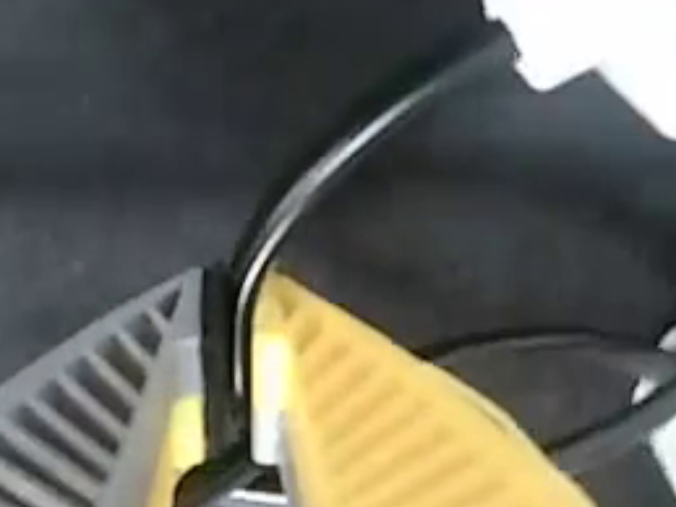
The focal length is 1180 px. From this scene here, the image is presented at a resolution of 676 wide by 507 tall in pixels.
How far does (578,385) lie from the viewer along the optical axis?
0.167m

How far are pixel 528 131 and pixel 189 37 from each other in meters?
0.042

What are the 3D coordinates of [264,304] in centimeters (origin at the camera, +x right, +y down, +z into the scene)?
(-0.8, 0.5, 12.6)

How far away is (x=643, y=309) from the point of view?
16.1cm

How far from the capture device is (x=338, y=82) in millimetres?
133

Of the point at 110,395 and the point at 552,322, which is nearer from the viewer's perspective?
the point at 110,395

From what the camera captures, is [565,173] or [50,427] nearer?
[50,427]

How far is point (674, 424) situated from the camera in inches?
6.12

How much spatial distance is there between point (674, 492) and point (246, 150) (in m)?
0.091

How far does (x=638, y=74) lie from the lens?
0.113 metres

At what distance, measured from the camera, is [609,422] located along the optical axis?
0.147 m

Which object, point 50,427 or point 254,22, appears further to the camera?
point 254,22

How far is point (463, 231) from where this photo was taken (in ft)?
0.489

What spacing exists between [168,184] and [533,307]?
52 mm

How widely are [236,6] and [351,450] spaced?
5.0 centimetres

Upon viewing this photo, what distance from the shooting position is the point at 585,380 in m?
0.166

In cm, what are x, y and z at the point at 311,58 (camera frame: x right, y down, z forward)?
(-0.3, -2.2, 13.1)

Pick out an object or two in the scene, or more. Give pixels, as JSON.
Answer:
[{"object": "thin black cord", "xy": [348, 150]}]
